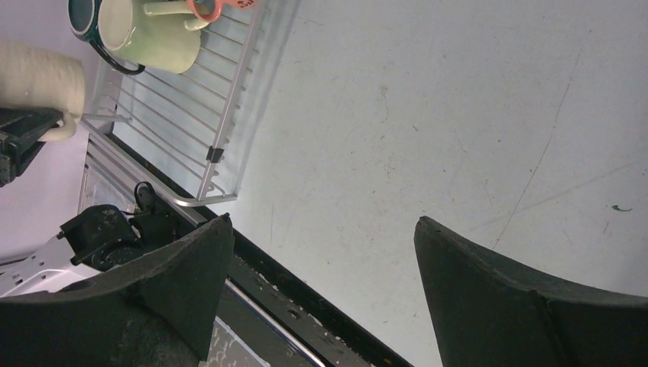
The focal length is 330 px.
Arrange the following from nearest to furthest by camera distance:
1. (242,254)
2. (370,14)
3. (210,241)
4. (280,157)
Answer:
1. (210,241)
2. (370,14)
3. (280,157)
4. (242,254)

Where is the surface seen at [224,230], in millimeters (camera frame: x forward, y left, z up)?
(134, 42, -19)

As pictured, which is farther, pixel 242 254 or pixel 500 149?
pixel 242 254

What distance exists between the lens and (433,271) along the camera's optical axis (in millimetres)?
124

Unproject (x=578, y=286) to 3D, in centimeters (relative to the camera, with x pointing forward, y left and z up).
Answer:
(7.6, -5.9, -2.4)

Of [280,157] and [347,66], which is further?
[280,157]

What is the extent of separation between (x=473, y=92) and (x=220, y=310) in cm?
47.8

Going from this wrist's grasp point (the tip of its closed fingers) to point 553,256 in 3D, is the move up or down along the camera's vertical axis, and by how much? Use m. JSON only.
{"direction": "down", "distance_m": 0.050}

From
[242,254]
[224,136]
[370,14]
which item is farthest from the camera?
[242,254]

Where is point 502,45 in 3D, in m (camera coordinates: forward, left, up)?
(0.303, -0.163, 0.128)

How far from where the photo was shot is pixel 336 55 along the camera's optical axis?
389 mm

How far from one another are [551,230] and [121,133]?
2.308 ft

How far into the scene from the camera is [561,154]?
0.288 meters

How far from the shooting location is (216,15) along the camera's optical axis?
39.1 cm

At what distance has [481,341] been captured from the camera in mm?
86

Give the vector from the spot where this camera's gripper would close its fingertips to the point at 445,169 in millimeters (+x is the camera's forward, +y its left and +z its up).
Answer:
(189, -124, 32)

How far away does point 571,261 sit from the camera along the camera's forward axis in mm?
292

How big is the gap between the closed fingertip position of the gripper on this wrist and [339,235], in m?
0.266

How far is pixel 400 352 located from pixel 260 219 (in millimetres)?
249

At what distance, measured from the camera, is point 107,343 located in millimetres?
63

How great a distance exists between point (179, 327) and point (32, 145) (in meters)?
0.417

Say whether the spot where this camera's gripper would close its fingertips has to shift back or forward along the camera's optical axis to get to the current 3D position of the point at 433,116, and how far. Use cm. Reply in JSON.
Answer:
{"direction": "forward", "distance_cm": 19.1}

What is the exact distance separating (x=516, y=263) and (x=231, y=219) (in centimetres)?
45.9

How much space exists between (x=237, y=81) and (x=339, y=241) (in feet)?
0.757

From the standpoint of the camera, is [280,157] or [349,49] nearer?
[349,49]

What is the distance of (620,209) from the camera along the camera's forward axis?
0.271 metres

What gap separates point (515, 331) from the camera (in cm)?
7.1
